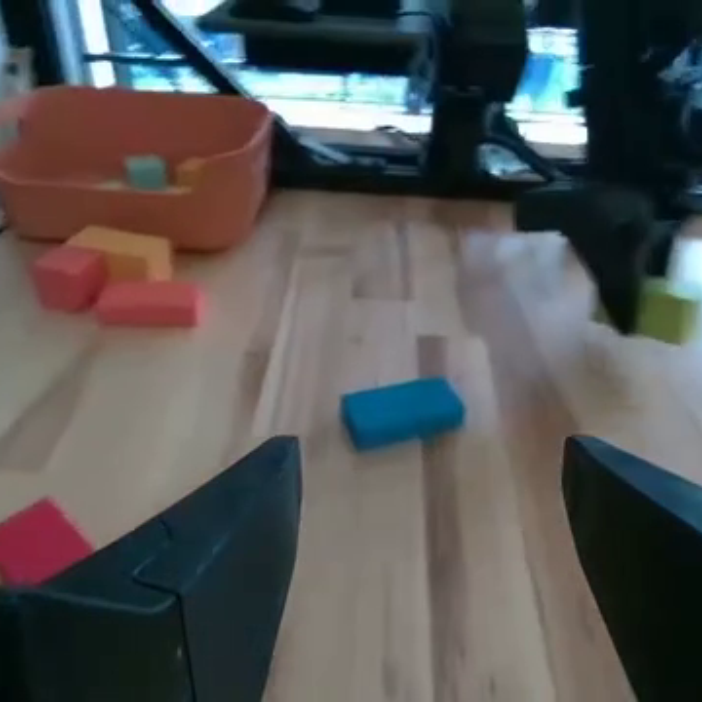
Which way, left or right, should the blue block at (410, 410) be dragged across the image to reach the green block at (669, 311)?
A: left
B: right
Answer: B
If the fingers spread to 0.04 m, is the blue block at (410, 410) too wide for them?
A: Yes
B: No
Answer: B
